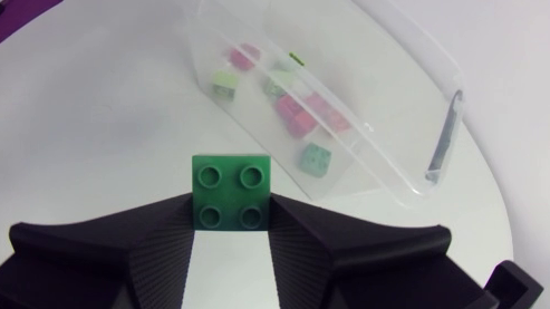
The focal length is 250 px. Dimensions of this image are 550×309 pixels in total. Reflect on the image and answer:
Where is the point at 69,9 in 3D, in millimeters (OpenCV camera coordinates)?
(-402, -289, 320)

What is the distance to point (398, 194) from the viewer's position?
0.491ft

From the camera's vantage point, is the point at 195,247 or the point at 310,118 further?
the point at 195,247

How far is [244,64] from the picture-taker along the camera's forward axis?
205 millimetres

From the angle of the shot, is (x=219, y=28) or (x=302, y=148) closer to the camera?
(x=219, y=28)

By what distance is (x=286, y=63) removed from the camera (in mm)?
149

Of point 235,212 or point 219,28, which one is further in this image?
point 219,28

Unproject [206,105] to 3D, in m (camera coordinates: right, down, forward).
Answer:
(-0.089, -0.065, 0.321)

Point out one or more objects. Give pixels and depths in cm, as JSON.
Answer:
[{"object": "green brick", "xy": [233, 192], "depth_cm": 9.8}]

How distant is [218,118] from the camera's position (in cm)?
31.9

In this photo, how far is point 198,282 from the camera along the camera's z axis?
24.5cm

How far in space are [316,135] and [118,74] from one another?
0.961ft

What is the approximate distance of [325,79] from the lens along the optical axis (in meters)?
0.352

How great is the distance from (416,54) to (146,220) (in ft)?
0.968

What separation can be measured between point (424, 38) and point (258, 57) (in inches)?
7.81

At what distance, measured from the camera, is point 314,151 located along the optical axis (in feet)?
0.736

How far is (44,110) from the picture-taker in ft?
0.825

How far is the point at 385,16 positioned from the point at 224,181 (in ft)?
0.847
